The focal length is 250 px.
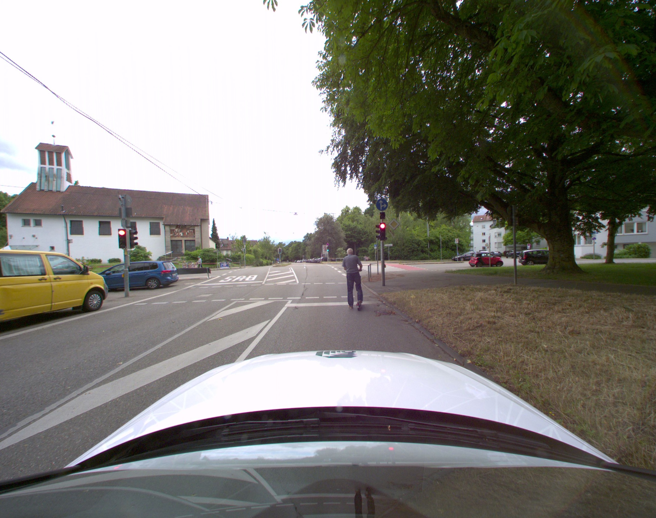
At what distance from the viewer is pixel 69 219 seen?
3723 centimetres

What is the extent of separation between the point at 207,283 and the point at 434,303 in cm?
1414

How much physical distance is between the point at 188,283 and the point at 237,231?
216 feet

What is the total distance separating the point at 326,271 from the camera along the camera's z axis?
22.9 meters

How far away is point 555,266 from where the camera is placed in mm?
11644

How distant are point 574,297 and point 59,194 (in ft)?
199

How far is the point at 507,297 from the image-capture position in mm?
6092

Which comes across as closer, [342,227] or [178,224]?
[178,224]

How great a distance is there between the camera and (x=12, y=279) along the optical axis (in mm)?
5810

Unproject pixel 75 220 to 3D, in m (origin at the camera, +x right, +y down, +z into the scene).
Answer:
(-39.29, -5.65, 37.56)

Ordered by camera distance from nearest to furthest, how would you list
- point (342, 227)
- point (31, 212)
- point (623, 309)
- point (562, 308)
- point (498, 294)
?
point (623, 309) → point (562, 308) → point (498, 294) → point (31, 212) → point (342, 227)

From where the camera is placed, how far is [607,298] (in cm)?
531

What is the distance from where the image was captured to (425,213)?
1644 centimetres

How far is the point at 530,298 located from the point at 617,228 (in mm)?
13555

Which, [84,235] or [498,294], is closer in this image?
[498,294]

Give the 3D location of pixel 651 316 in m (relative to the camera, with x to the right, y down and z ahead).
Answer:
(5.12, 0.94, 3.94)

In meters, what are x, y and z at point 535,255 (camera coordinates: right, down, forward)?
(19.39, -0.16, 23.43)

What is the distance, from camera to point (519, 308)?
16.5ft

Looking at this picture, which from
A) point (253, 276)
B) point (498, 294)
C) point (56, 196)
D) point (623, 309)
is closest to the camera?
point (623, 309)

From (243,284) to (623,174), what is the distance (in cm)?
1769

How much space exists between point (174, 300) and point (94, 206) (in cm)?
4500

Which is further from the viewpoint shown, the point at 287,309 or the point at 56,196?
the point at 56,196

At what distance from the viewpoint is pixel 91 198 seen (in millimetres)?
40890
